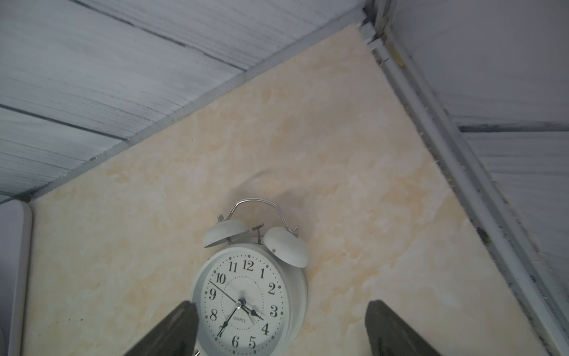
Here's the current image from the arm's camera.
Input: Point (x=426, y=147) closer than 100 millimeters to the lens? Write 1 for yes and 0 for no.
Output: 0
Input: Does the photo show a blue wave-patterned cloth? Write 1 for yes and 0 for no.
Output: 0
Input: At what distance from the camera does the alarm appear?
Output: 182 millimeters
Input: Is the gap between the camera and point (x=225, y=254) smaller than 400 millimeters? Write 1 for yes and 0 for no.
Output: 1
